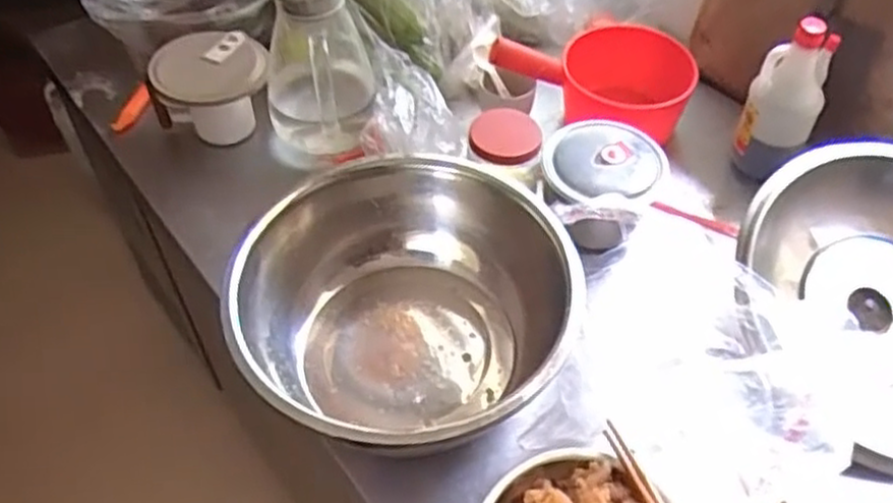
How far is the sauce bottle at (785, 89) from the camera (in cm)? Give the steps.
Edges: (823, 19), (747, 177)
Physical span ≈ 21.6 cm
Span in the image = √((823 - 747)² + (177 - 19)²) = 175 px
Focal length ≈ 760 px
Distance from the camera = focal length · physical span / span in the image = 760 · 21.6 / 175 = 93.8 cm
